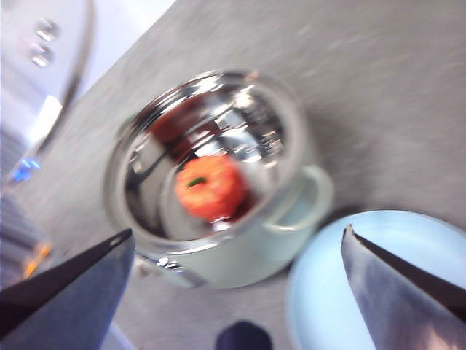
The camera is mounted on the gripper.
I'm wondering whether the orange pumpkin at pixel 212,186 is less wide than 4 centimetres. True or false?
False
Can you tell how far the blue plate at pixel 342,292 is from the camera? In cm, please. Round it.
35 centimetres
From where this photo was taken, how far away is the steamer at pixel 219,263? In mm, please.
313 millimetres
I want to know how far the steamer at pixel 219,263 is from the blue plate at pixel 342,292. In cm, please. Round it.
14 centimetres
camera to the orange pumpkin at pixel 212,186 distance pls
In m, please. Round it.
0.36 metres
